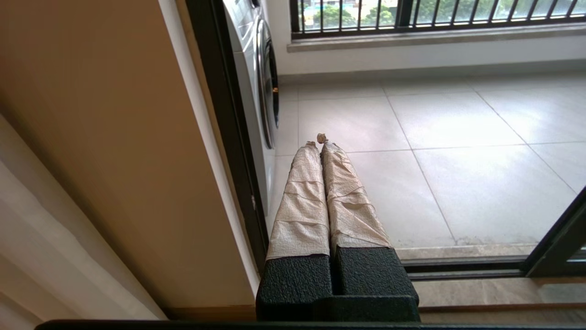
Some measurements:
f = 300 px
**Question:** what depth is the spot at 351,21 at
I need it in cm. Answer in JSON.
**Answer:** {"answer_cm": 202.6}

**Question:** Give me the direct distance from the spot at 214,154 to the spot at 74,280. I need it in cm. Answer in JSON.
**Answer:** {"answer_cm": 34.1}

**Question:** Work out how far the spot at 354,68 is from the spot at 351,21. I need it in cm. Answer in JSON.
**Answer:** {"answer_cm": 30.6}

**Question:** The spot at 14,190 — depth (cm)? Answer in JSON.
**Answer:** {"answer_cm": 42.1}

